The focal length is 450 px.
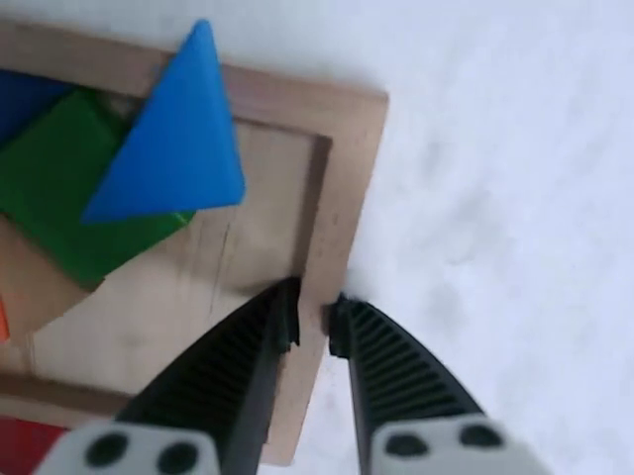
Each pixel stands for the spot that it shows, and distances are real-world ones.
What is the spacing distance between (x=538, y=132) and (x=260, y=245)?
0.07m

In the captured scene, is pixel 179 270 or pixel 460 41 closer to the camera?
pixel 460 41

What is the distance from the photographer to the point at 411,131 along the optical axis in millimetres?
88

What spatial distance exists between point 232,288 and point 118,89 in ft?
0.18

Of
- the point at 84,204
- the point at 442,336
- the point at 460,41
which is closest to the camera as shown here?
the point at 460,41

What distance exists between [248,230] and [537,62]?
2.78 inches

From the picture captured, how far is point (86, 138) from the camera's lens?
91 mm

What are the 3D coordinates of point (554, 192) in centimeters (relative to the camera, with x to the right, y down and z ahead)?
(4.7, -0.9, 9.4)

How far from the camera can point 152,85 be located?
3.41 inches

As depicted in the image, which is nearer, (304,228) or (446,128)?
(446,128)

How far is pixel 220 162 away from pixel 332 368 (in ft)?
0.23

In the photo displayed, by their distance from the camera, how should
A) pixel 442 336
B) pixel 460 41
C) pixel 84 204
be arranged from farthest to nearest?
pixel 442 336, pixel 84 204, pixel 460 41

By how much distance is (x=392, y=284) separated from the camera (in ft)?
0.37

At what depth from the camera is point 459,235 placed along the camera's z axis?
101mm

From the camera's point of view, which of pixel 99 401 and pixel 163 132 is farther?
pixel 99 401

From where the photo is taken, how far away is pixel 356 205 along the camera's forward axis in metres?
0.10

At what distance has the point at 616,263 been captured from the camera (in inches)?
4.05

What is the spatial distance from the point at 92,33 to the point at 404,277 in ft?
0.28

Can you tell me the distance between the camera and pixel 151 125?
0.293 feet

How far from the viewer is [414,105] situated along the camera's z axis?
85 mm

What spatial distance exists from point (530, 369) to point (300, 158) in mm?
87

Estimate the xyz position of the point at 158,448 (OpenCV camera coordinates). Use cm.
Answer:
(-2.7, 3.4, 7.2)

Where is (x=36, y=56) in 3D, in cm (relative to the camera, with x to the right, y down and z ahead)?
(-5.6, -3.5, 8.5)
